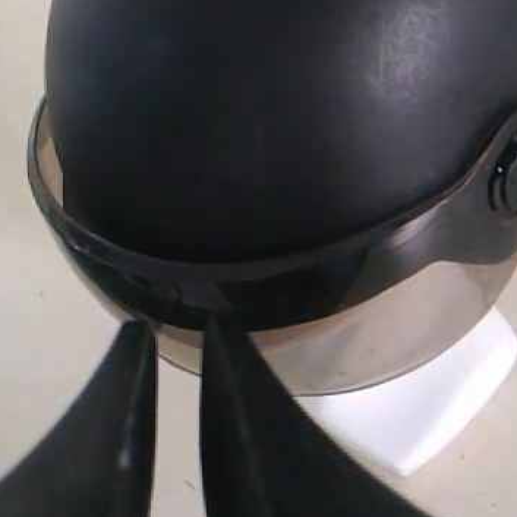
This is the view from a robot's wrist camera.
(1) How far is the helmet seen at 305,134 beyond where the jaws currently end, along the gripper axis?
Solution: 11.5 cm
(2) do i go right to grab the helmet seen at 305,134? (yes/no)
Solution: yes
